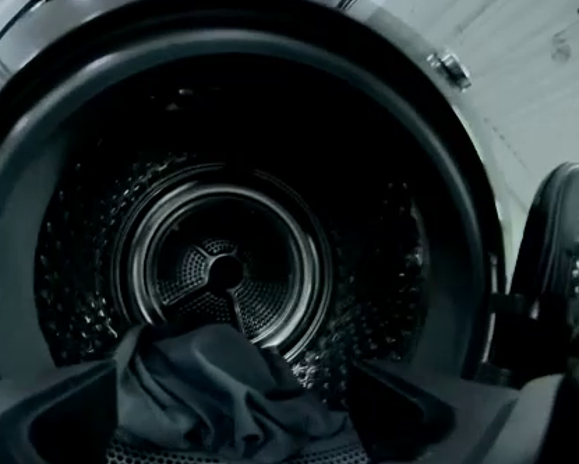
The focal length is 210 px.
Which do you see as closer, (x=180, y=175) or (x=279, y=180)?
(x=180, y=175)

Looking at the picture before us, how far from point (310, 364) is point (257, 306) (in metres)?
0.205

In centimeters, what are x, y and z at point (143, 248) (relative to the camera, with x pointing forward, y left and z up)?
(44.3, 36.3, -3.2)

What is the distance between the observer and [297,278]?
23.30 inches

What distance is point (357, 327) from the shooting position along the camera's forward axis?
0.438m

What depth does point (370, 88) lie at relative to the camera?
0.156 meters

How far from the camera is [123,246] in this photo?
1.325ft

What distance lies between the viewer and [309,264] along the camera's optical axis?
1.963 ft

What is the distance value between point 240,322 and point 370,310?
1.072 feet

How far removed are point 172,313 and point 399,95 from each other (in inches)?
23.28

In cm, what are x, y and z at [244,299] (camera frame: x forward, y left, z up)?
(53.6, 11.6, -18.2)

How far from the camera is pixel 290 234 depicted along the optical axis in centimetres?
60.3

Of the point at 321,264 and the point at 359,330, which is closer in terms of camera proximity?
the point at 359,330

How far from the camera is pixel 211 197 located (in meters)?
0.541

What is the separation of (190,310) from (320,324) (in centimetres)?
35.7

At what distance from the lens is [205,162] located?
511mm

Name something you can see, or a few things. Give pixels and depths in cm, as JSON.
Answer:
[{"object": "drum", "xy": [211, 263], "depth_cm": 51.8}]
